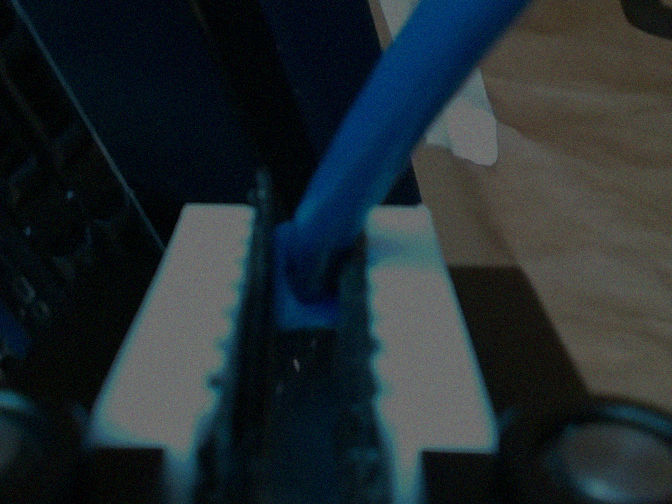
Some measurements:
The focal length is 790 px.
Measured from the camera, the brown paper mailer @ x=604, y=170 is 36 centimetres away.
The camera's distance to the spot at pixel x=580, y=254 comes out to 39 centimetres.
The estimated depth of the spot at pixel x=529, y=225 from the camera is 40 centimetres.
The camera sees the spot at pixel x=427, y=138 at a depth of 42 centimetres.
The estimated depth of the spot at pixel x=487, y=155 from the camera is 39 centimetres.
